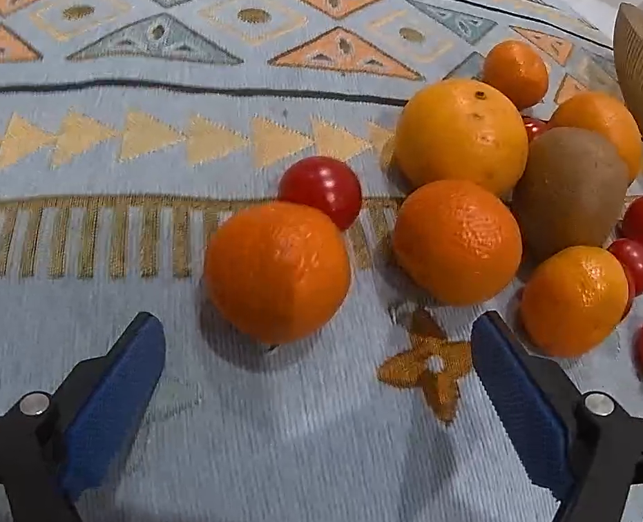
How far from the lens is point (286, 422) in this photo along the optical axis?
122 mm

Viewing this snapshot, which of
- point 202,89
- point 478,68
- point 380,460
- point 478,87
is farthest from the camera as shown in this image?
point 478,68

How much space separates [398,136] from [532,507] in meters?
0.15

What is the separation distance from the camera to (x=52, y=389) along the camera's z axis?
0.340ft

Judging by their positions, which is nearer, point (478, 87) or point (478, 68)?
point (478, 87)

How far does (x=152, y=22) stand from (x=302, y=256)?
16.5cm

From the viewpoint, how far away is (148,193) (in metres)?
0.14

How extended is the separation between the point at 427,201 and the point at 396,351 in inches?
2.01

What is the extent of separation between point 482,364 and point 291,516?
2.73 inches

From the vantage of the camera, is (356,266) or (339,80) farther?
(339,80)

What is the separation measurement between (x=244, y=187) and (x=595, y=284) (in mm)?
133

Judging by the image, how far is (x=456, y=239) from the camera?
0.407ft

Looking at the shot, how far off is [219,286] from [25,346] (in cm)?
6.7

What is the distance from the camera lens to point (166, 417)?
112 mm

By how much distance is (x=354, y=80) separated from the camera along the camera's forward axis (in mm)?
201

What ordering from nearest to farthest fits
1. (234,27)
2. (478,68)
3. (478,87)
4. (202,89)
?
(478,87) < (202,89) < (234,27) < (478,68)

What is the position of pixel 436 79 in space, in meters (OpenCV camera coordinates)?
(0.066, -0.102, 0.222)

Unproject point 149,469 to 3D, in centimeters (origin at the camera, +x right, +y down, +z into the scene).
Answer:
(-4.7, 6.0, 10.3)

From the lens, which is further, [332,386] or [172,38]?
[172,38]

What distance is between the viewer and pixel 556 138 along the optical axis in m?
0.15

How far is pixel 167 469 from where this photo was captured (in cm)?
10.5

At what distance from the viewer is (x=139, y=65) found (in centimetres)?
16.7

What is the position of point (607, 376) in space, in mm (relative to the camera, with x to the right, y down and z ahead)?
(129, 57, 158)
